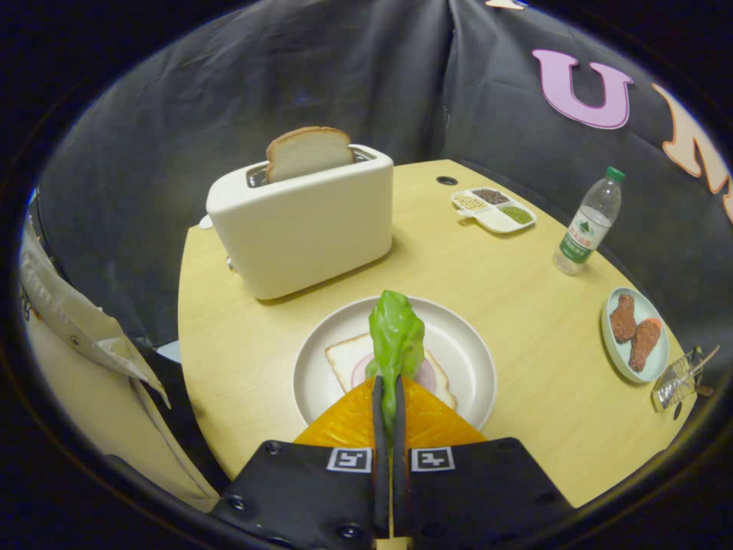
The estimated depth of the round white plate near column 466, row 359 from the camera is 241 millimetres.
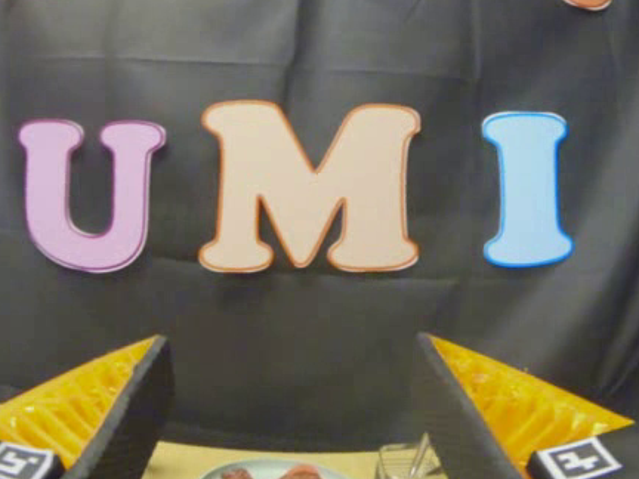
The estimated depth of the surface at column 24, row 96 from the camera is 748 millimetres.
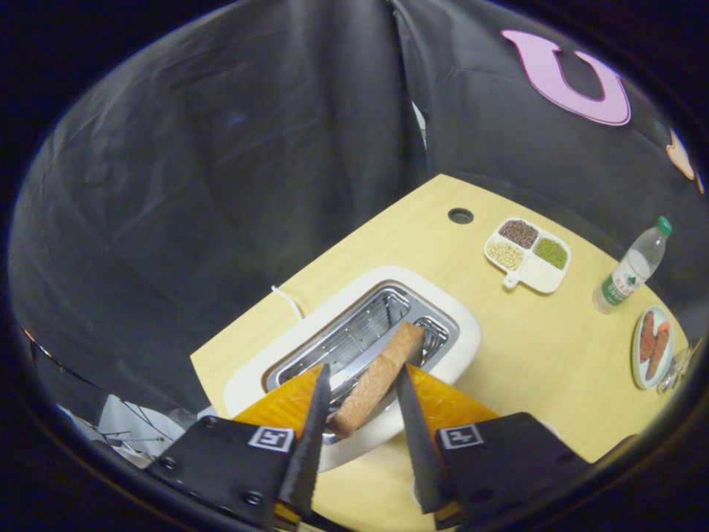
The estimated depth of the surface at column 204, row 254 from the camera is 539 millimetres.
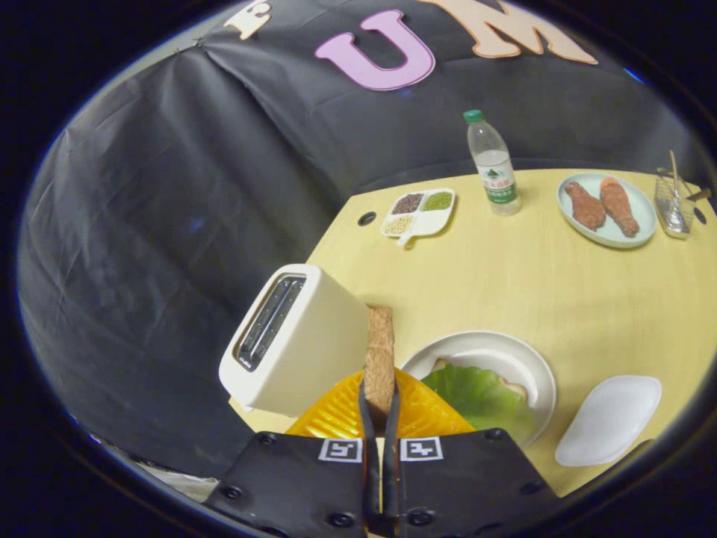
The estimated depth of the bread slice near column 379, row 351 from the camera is 120 millimetres.
